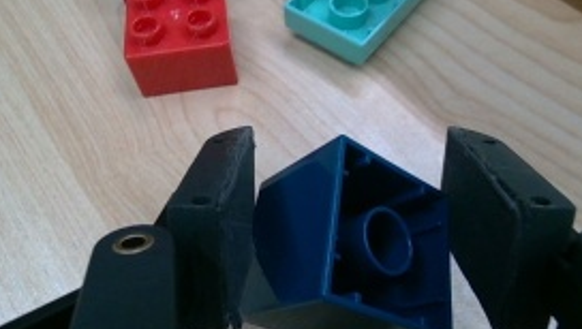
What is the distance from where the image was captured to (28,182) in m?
0.139

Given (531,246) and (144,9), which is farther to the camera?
(144,9)

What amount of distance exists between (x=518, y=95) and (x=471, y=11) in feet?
0.131

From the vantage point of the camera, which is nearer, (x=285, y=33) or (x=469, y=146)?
(x=469, y=146)

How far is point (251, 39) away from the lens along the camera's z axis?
0.538 feet

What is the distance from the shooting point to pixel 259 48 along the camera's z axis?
0.162 metres

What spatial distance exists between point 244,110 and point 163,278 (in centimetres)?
9.2

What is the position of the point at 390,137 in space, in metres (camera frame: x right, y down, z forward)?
(0.030, -0.008, 0.140)

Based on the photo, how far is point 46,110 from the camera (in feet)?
0.501

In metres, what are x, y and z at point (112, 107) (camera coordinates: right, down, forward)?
(-0.057, -0.018, 0.152)

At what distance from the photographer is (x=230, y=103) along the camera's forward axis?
15.0 centimetres

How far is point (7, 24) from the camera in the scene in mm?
174

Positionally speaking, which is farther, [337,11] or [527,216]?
[337,11]

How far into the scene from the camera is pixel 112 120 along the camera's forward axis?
14.9 cm

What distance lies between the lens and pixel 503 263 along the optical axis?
74 mm

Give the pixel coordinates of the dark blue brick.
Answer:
(356, 251)

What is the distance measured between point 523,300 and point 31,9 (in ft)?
0.621

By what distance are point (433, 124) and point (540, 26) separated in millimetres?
62
